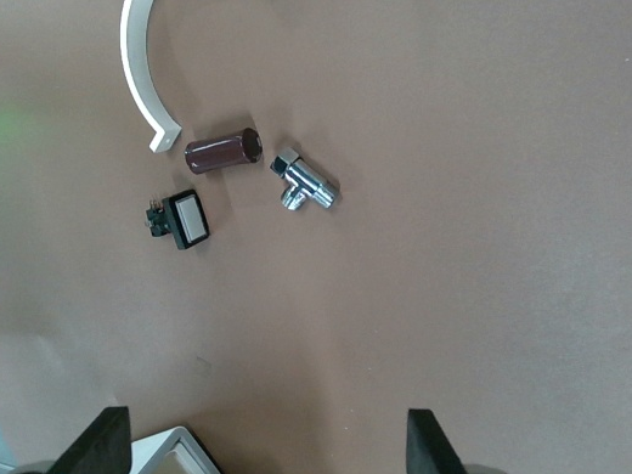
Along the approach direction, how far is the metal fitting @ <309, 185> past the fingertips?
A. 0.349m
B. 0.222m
B

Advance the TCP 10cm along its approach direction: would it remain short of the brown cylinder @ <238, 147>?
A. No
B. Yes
B

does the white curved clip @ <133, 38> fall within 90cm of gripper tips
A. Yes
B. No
A

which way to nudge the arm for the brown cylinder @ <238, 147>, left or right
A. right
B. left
B

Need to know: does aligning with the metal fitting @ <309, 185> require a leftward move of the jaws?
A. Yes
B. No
B

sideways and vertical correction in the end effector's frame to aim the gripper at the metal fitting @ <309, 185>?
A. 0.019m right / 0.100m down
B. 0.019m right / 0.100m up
B

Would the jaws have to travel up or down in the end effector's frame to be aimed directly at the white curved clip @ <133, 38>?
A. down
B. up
B

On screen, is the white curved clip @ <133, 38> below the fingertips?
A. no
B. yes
A

